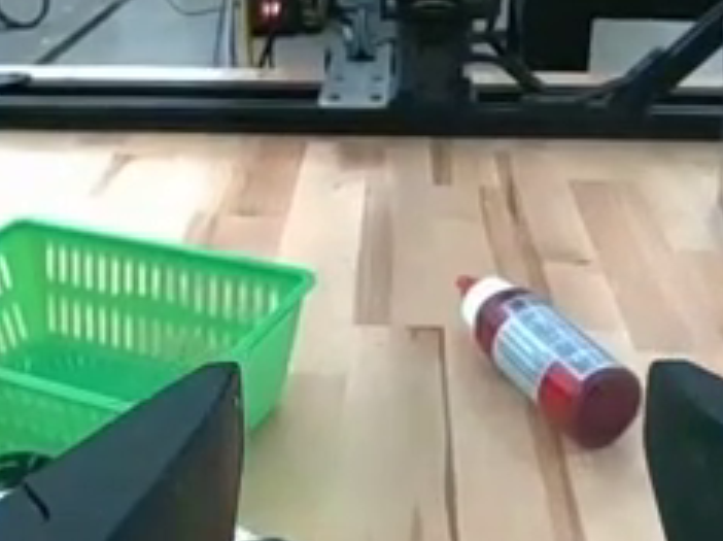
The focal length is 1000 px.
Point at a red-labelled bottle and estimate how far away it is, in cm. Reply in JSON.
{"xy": [585, 394], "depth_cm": 37.7}
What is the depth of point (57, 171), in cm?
66.0
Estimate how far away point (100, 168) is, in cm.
66.7
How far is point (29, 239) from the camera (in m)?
0.445
